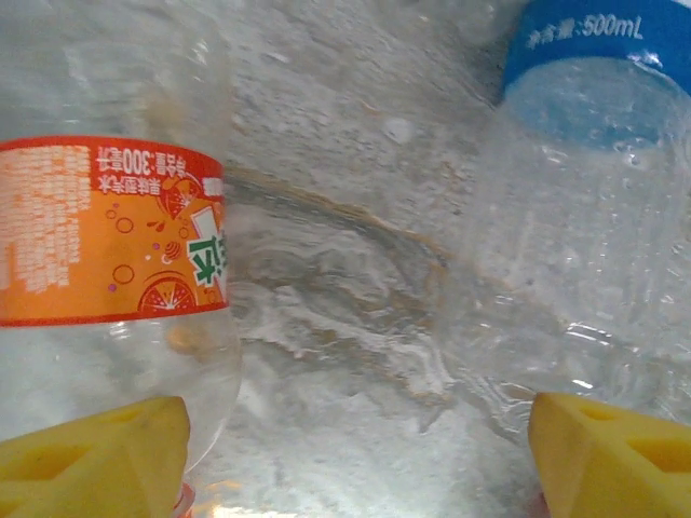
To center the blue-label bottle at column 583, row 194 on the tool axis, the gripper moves 3.8 inches to the right and 0.8 inches up.
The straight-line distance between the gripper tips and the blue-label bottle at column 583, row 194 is 5.6 inches.
